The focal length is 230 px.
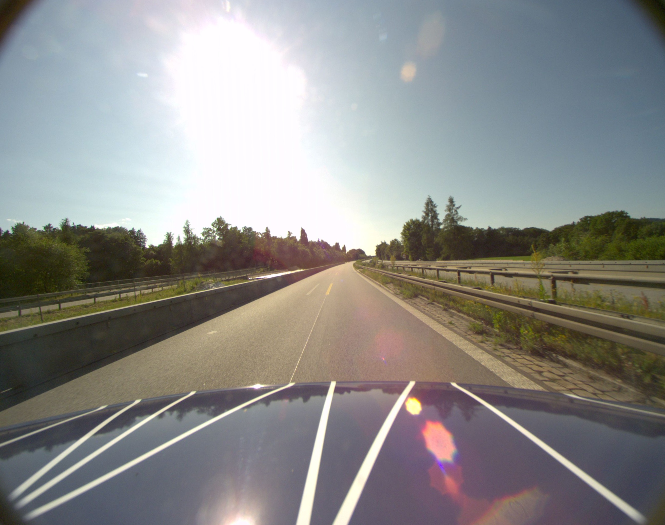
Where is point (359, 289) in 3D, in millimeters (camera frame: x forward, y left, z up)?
(13504, -1497, -1431)

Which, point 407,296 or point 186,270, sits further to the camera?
point 186,270

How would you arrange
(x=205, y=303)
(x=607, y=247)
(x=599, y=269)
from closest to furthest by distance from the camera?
(x=205, y=303) < (x=599, y=269) < (x=607, y=247)

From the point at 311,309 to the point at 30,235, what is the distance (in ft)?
111

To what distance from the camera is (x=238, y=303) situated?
939 centimetres

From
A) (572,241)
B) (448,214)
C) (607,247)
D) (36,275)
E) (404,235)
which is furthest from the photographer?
(404,235)

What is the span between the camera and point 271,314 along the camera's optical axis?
7712mm

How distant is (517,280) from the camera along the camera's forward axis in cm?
608

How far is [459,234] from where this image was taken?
1669 inches

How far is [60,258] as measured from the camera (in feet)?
83.3

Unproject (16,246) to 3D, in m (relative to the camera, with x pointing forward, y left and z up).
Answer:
(23.04, 31.36, 1.84)

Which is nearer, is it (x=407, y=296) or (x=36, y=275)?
(x=407, y=296)

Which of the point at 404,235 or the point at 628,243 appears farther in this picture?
the point at 404,235

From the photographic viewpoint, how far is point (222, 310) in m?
8.09

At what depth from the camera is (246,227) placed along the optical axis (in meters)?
74.4

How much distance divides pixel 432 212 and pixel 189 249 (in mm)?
53497

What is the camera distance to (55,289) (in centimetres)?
2754

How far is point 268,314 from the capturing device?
774cm

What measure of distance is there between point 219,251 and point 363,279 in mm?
47442

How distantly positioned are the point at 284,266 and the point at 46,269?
37931 millimetres

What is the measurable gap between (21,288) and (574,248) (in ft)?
165

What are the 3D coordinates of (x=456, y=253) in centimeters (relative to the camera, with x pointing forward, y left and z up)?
(4165, -2188, 202)

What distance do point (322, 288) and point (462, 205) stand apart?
129 ft
